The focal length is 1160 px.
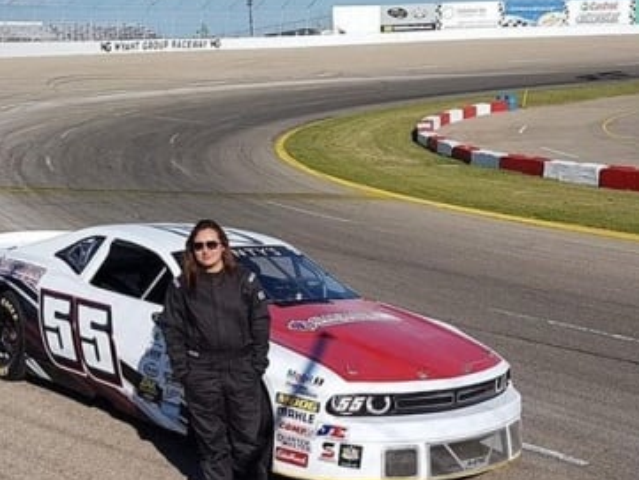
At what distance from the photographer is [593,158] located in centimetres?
2555

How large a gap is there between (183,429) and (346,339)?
113 cm

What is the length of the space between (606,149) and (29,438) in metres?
21.9

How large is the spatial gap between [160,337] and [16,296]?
1.87m

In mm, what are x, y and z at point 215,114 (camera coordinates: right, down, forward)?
(-3370, -4056, 37156)

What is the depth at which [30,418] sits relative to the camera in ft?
25.3

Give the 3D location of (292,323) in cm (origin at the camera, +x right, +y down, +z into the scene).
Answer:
(-16, 50, 698)

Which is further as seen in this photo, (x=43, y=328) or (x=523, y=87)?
(x=523, y=87)

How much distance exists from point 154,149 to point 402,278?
15562mm

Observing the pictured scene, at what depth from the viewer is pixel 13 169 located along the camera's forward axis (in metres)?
23.0

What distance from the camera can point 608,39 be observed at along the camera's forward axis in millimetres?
81795

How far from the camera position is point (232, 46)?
76.4 meters

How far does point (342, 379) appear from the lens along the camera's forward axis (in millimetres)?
6294

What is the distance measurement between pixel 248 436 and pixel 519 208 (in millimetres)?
13223

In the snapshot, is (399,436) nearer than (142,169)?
Yes

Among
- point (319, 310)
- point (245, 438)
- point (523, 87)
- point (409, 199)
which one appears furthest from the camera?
point (523, 87)

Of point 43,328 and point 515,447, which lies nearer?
point 515,447

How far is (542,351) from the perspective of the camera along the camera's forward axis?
976 centimetres

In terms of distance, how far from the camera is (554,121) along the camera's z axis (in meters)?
35.6

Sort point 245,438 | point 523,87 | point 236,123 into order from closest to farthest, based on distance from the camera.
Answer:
point 245,438 < point 236,123 < point 523,87

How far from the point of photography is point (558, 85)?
4950cm

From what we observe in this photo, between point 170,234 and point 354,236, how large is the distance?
8.23m

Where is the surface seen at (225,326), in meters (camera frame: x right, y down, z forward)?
(-0.49, 0.45, 6.03)
